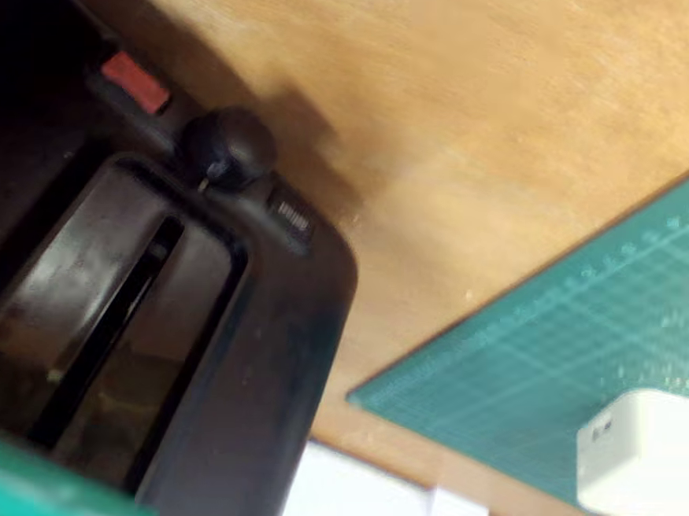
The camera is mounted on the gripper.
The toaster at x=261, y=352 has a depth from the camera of 26.8 centimeters.
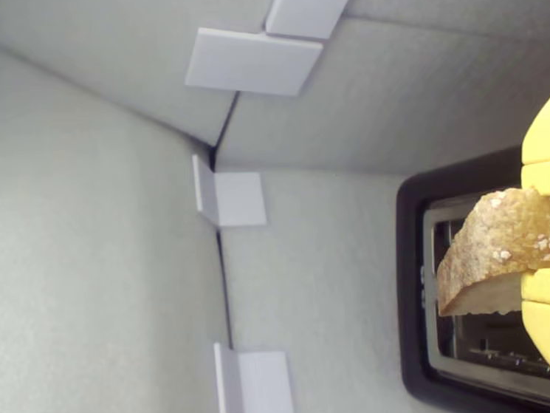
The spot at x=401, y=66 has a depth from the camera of 60.5 centimeters.
